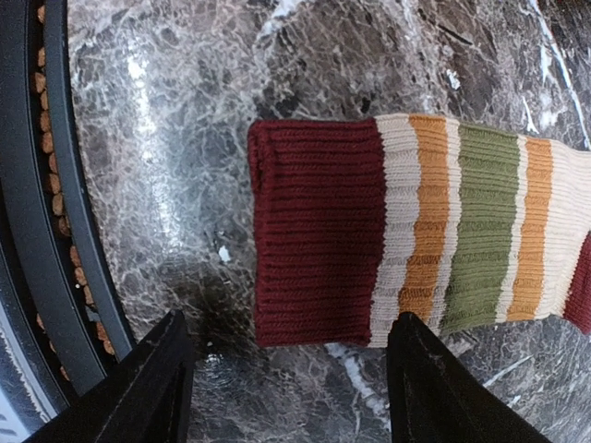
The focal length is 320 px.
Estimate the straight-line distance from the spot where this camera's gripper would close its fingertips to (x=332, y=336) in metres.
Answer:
0.026

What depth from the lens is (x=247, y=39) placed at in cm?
9.1

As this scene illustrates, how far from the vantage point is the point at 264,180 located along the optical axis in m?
0.094

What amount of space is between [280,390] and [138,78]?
123 mm

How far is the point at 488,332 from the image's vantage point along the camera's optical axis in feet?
0.393

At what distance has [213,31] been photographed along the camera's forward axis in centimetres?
8.9

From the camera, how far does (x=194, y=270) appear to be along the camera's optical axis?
3.94 inches

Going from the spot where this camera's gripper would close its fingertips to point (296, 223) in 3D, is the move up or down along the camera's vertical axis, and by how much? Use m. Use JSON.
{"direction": "up", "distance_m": 0.029}

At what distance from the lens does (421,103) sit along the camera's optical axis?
0.100 m

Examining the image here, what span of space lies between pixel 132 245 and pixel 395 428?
0.097 m

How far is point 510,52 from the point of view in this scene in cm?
10.1

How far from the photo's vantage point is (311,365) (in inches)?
4.35

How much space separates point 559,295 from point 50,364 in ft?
0.761

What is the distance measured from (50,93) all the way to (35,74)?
16 millimetres

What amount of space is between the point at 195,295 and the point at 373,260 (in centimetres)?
6.0

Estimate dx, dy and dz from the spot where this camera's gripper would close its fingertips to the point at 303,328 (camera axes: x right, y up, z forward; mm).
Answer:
(4, -4, 18)

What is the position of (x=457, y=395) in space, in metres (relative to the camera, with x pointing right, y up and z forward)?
(0.030, -0.031, 0.045)

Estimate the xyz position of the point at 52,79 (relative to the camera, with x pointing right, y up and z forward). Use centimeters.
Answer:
(-8.4, 5.1, 8.4)

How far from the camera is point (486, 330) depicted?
0.391 ft

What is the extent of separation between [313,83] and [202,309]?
84 millimetres

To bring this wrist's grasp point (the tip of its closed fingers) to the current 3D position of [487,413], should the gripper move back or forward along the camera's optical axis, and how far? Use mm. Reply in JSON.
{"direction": "back", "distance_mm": 41}

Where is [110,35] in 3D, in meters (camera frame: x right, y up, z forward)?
(-0.061, 0.064, 0.084)
